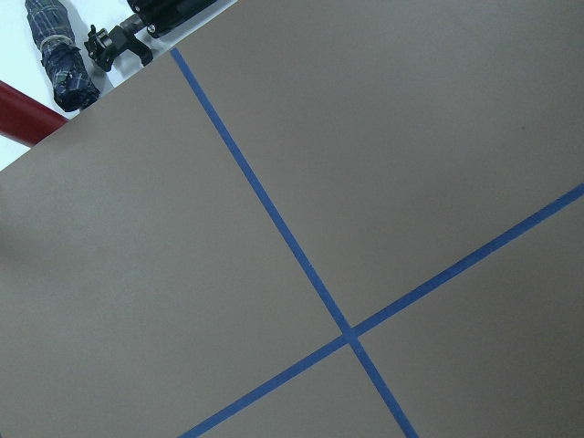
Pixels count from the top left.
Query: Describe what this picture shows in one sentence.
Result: A plain grey-brown surface is marked with two crossing blue lines, with a dark wrapped object, a black mechanical part and something red at the upper left.
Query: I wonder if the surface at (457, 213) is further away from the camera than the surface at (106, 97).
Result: No.
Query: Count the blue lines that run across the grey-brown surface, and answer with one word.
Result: Two
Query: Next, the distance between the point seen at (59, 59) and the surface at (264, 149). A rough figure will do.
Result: 0.37m.
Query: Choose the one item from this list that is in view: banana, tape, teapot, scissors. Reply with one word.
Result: Tape
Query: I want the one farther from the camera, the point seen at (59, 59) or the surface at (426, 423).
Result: The point seen at (59, 59).
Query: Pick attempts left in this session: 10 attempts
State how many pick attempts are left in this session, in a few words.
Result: 10 attempts
